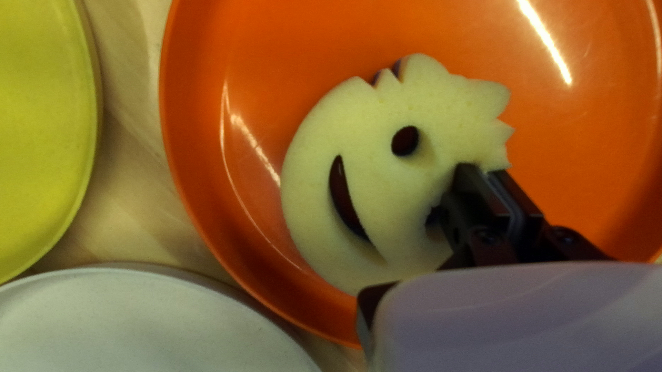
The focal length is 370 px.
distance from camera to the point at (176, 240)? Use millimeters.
about 207 mm
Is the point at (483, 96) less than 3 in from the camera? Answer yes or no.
no
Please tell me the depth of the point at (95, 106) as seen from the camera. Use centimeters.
about 15.9 cm
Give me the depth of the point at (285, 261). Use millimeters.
about 205 mm
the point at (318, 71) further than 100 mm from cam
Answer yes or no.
yes
